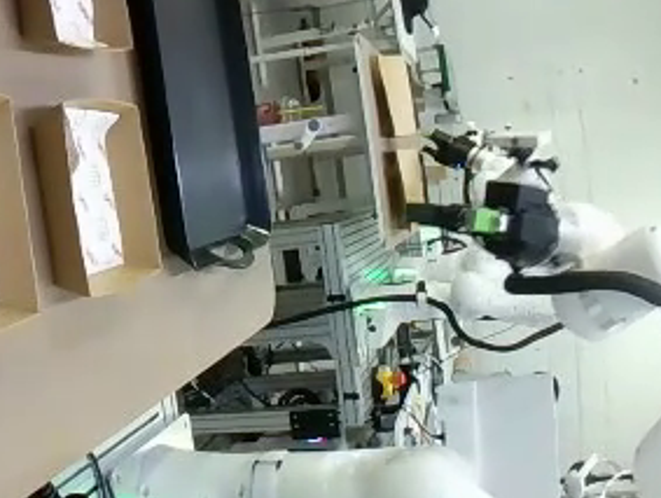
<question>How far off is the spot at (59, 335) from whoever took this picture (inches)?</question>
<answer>23.1</answer>
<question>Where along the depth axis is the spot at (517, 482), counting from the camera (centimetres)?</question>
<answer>253.7</answer>
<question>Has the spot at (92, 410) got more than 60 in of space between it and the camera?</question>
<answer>No.</answer>
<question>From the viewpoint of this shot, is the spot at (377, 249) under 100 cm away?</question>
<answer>No.</answer>
